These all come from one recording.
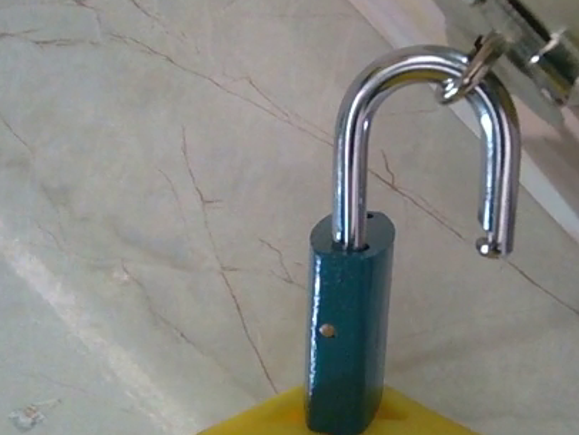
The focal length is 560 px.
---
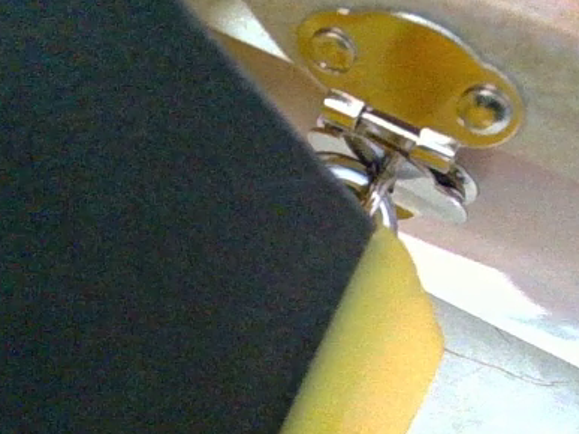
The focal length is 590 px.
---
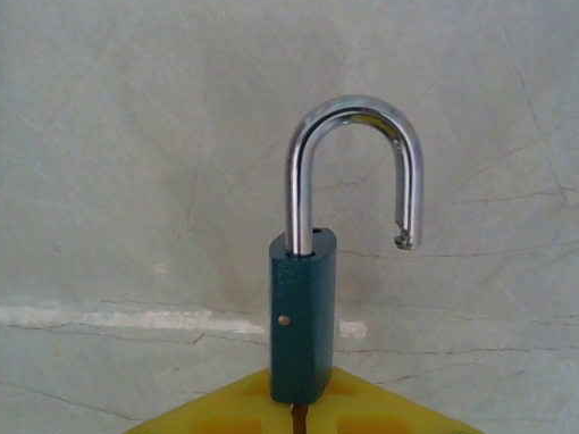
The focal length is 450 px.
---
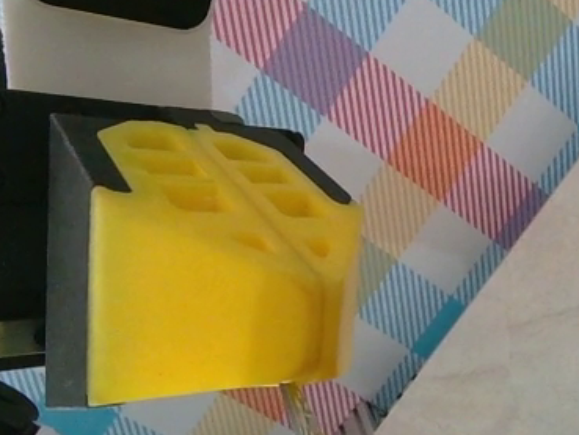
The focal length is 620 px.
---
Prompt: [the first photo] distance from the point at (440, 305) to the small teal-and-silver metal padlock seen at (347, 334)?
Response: Approximately 5.5 centimetres.

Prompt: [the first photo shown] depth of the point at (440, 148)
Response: It's about 11.4 centimetres away.

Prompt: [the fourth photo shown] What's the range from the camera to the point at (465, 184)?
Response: Close to 74.1 centimetres.

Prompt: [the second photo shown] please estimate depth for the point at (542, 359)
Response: The camera is 15.4 centimetres from the point at (542, 359).

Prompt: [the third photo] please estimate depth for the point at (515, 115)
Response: That's 9.8 centimetres.

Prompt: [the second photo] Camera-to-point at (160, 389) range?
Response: 4.3 centimetres.

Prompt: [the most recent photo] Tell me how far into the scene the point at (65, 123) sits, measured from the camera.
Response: About 12.0 centimetres from the camera.

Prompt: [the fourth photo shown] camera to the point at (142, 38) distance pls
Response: Around 15.2 centimetres.

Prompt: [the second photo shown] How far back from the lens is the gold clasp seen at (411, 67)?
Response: Estimated at 7.4 centimetres.

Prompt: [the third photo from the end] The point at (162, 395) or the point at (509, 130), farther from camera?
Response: The point at (509, 130) is further.

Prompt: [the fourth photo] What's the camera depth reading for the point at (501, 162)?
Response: Its depth is about 73.9 centimetres.

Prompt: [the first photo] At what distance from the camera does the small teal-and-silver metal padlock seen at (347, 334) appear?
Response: About 6.7 centimetres.

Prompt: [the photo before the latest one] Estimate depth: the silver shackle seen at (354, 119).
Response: I'd estimate 6.8 centimetres.

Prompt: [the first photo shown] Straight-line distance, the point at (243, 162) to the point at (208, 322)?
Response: Just about 3.5 centimetres.

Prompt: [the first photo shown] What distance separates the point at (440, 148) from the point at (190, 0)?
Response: Straight line: 6.1 centimetres.

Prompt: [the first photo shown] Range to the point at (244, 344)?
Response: It's about 12.0 centimetres away.

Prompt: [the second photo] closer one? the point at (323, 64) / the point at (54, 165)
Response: Pretty sure it's the point at (54, 165).

